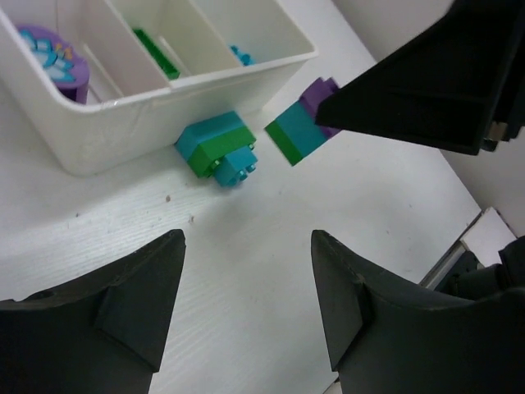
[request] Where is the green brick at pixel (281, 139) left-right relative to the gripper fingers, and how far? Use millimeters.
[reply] right: 18 millimetres
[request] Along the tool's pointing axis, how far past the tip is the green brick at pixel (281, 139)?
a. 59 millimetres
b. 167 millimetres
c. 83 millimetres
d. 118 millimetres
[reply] c
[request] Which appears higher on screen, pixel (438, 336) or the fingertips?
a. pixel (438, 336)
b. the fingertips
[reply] b
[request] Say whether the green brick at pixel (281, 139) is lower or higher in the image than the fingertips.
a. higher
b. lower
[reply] a
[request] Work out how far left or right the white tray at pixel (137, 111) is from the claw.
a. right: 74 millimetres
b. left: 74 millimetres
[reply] b
